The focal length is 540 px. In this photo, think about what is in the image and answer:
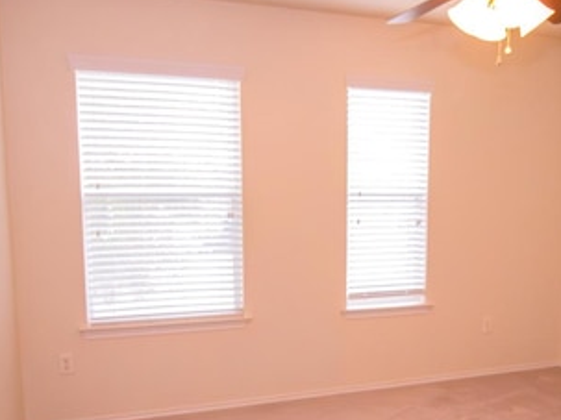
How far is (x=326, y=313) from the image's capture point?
384cm

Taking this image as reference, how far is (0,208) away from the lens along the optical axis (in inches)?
114

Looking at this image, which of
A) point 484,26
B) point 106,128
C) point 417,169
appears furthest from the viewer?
point 417,169

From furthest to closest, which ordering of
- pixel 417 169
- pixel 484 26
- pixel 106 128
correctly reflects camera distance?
pixel 417 169 > pixel 106 128 > pixel 484 26

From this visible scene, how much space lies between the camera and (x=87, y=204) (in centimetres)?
335

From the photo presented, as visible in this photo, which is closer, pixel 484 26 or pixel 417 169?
pixel 484 26

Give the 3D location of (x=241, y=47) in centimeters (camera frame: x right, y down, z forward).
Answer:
(-25, -101, 362)

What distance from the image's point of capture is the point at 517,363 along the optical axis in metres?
4.41

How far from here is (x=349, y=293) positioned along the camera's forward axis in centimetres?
392

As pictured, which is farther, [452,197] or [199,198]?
[452,197]

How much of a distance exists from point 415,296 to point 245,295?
4.49 feet

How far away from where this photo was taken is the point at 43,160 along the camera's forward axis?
10.7 ft

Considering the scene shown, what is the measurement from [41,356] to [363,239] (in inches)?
90.1

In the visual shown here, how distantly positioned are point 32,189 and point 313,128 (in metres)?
1.82

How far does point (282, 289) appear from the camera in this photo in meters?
3.72

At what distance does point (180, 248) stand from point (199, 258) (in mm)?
136

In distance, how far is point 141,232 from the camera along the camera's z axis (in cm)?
344

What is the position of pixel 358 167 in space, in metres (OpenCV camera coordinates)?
(0.56, -0.28, 3.93)

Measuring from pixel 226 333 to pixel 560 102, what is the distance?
3.22 m

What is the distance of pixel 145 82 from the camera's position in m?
3.44

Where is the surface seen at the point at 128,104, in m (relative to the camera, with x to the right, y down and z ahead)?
(-0.92, -0.62, 3.42)

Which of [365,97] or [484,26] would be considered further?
[365,97]

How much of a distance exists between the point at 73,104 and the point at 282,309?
1848 mm
